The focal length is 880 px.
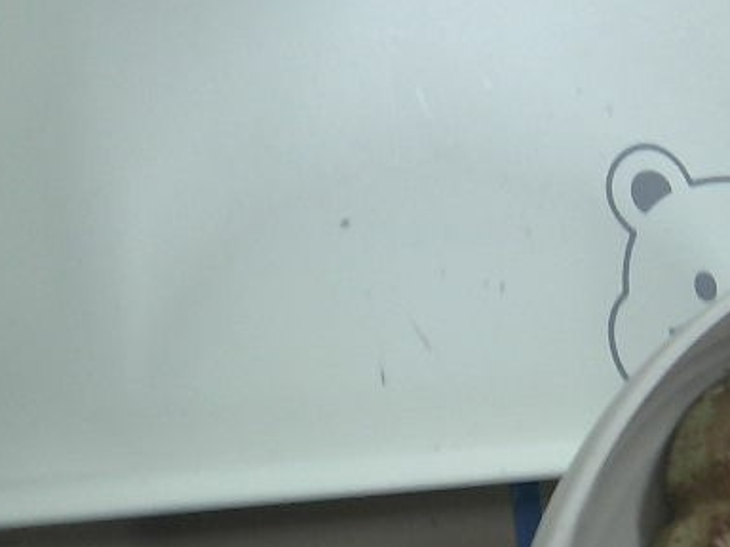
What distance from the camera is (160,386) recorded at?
0.240 m

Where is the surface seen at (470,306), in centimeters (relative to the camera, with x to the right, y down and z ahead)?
(3.2, 1.0, 26.6)

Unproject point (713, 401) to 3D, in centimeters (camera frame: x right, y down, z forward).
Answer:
(7.2, 2.6, 17.6)

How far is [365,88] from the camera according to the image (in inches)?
10.79

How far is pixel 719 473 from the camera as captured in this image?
164 mm

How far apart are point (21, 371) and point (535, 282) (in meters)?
0.148

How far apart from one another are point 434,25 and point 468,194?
5.7 centimetres

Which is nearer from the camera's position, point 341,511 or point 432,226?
point 341,511

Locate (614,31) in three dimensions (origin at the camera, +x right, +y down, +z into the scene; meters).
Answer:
(0.086, -0.083, 0.303)

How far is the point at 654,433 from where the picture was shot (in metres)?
0.177

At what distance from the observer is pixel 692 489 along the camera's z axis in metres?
0.170

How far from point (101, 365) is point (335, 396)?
63 millimetres

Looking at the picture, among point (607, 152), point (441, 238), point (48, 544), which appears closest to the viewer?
point (48, 544)

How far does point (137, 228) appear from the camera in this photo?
24.8cm

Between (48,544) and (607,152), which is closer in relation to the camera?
(48,544)

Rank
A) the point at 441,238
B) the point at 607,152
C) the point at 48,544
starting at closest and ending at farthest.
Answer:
the point at 48,544, the point at 441,238, the point at 607,152

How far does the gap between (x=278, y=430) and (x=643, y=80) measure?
6.76 inches

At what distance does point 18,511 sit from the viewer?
0.225m

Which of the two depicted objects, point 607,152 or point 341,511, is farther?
point 607,152

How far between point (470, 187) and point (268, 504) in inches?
4.43

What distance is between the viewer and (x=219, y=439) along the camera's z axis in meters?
0.241

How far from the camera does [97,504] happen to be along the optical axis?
229 mm
